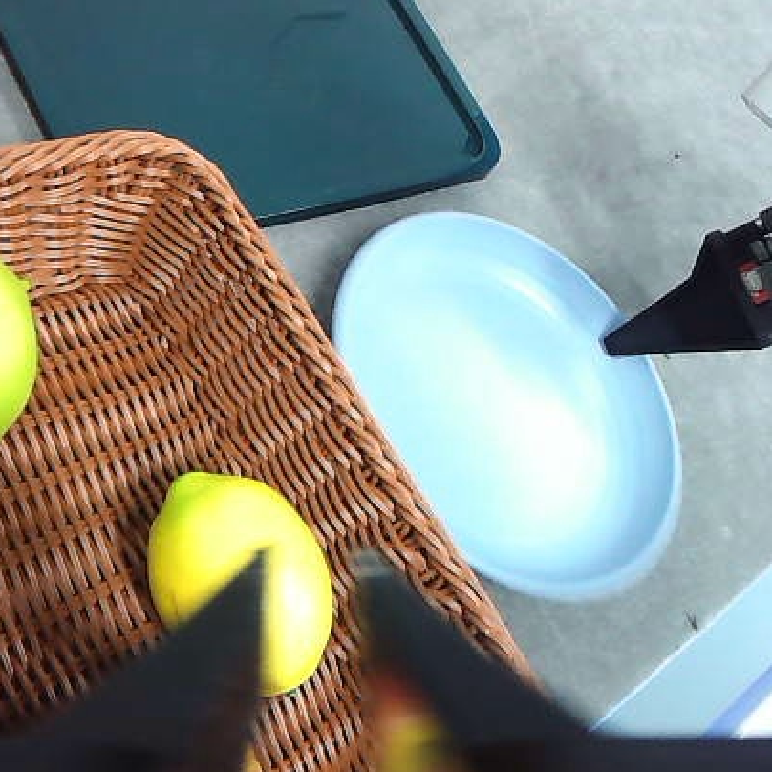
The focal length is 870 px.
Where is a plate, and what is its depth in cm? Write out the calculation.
Pixel: (513, 415)
Edge pixels: (405, 218), (635, 579)
Apparent span = √((635 - 405)² + (579 - 218)²) = 428 px
Real span ≈ 21.2 cm
Depth = focal length · real span / apparent span = 870 · 21.2 / 428 = 43.1 cm
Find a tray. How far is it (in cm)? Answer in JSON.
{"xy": [235, 71], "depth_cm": 46.4}
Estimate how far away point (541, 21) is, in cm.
62.1
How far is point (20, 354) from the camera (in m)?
0.27
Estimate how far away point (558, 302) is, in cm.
49.4
